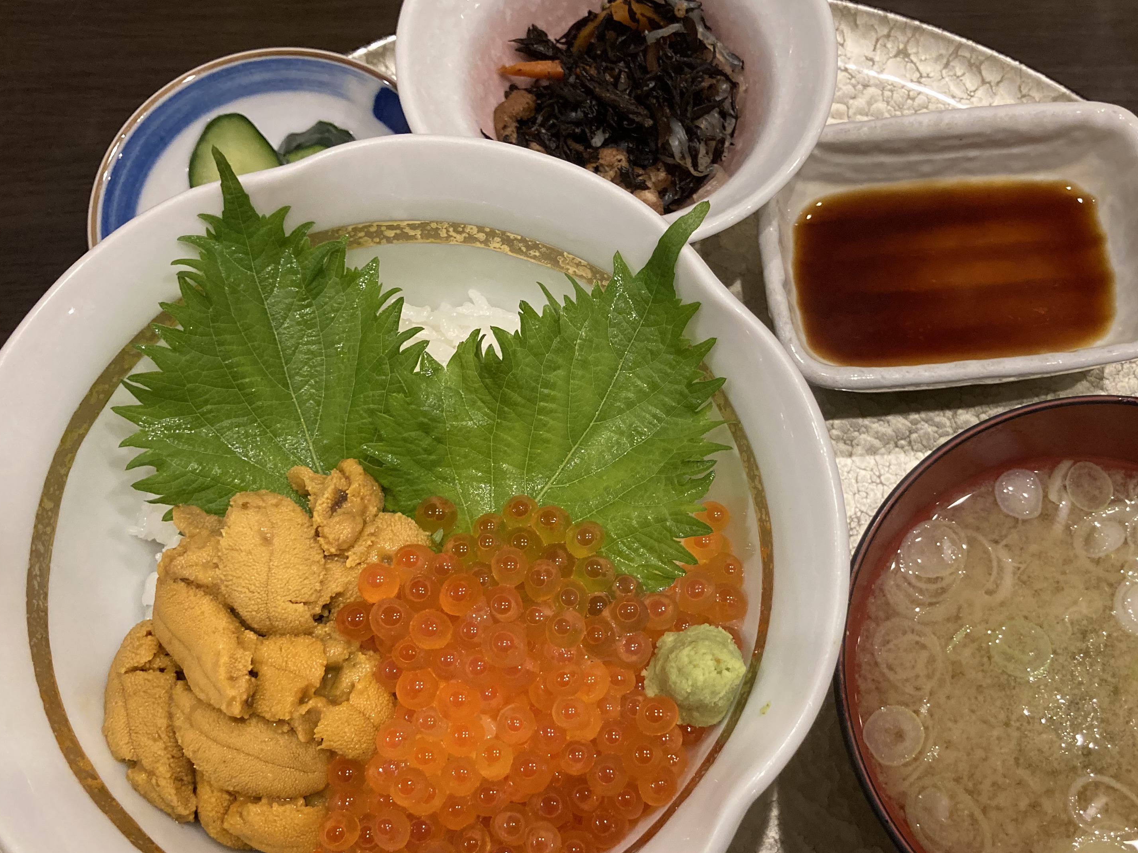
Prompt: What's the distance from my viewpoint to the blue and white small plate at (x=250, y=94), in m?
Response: It's 0.280m away.

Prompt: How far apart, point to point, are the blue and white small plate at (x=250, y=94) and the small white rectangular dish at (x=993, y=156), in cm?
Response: About 18.4cm apart.

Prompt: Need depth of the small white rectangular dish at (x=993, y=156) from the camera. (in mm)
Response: About 277mm from the camera.

